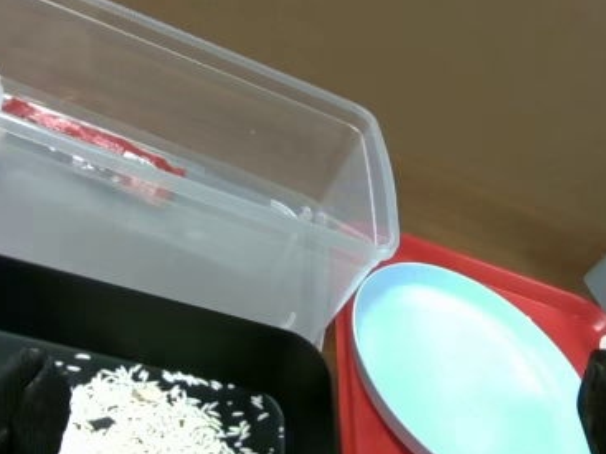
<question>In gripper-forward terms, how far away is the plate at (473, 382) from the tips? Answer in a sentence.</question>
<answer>The approach-axis offset between the TCP and the plate is 20.1 centimetres.</answer>
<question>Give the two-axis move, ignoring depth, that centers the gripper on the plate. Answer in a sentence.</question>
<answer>Aiming the tool tip at the plate without moving forward requires 10.2 centimetres to the right and 21.0 centimetres down.</answer>
